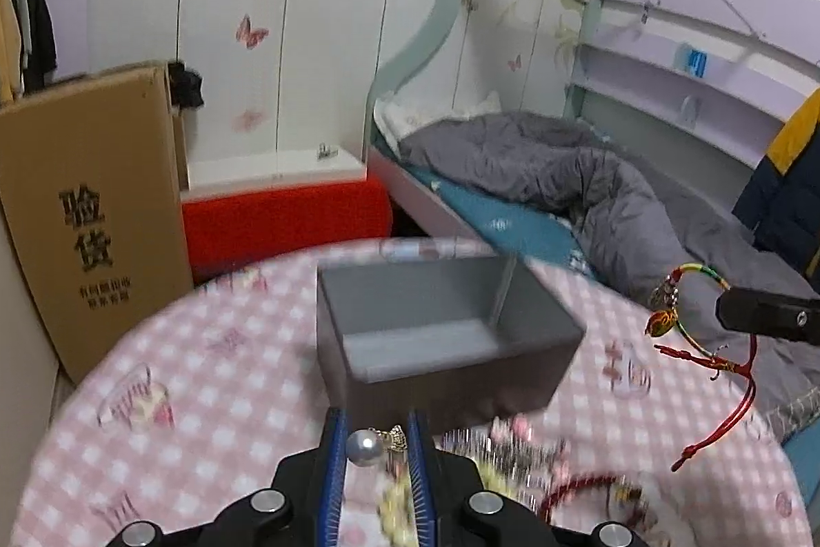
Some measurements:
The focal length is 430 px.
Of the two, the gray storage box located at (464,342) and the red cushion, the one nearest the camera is the gray storage box.
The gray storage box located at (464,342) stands 2.6 in high.
